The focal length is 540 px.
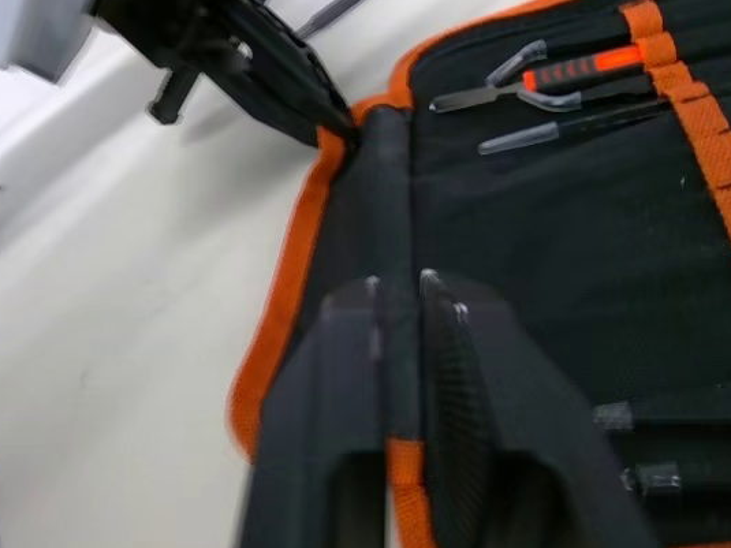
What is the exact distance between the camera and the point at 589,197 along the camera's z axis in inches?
6.28

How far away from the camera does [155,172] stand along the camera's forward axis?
0.26m

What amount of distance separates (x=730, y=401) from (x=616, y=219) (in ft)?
0.18

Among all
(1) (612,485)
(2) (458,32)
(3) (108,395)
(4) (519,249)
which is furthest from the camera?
(2) (458,32)

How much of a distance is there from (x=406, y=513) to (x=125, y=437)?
9.8cm

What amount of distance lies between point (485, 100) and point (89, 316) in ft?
0.59

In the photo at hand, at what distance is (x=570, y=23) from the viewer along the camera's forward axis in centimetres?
20.3

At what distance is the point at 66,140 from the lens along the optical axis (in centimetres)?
31.0

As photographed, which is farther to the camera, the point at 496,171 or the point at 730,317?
the point at 496,171

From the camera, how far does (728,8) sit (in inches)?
6.99

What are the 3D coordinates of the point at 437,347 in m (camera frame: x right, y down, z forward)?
(0.011, 0.011, 0.082)

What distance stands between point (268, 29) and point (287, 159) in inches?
2.08

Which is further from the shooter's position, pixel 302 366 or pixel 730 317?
pixel 730 317

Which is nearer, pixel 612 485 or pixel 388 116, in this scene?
pixel 612 485

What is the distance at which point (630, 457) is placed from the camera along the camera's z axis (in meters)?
0.12

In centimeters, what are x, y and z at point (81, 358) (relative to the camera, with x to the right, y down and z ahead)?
(-11.0, 3.3, 20.4)

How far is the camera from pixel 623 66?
0.18 metres

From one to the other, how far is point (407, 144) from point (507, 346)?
0.14 metres

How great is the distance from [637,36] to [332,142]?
0.12 m

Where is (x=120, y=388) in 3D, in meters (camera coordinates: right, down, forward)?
(-0.087, 0.041, 0.189)

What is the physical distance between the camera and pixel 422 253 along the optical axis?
0.569 ft

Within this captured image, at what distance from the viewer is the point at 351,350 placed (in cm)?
7.0

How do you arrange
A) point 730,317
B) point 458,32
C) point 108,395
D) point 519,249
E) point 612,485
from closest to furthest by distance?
point 612,485
point 730,317
point 519,249
point 108,395
point 458,32
